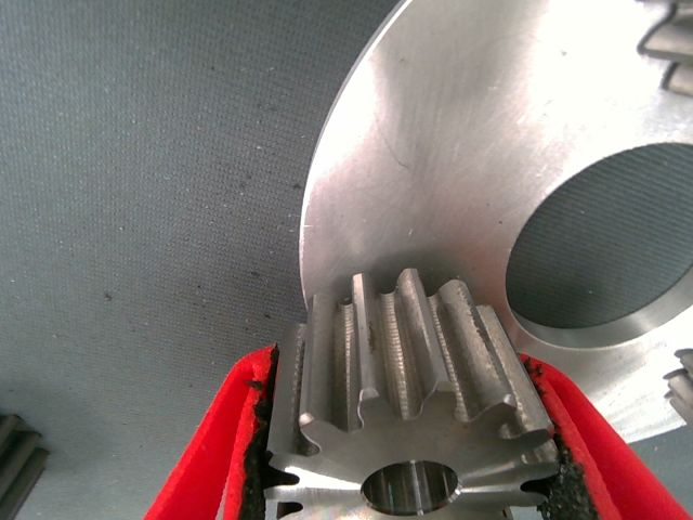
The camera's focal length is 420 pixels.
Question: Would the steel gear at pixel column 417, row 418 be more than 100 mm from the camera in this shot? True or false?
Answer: false

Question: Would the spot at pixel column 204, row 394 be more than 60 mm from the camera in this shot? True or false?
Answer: true

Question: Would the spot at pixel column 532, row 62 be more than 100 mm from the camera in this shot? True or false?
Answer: false

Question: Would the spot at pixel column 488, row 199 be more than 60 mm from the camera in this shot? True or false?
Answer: true

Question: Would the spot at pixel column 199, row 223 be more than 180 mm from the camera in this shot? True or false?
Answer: false

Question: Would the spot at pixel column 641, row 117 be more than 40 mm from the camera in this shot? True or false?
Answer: true

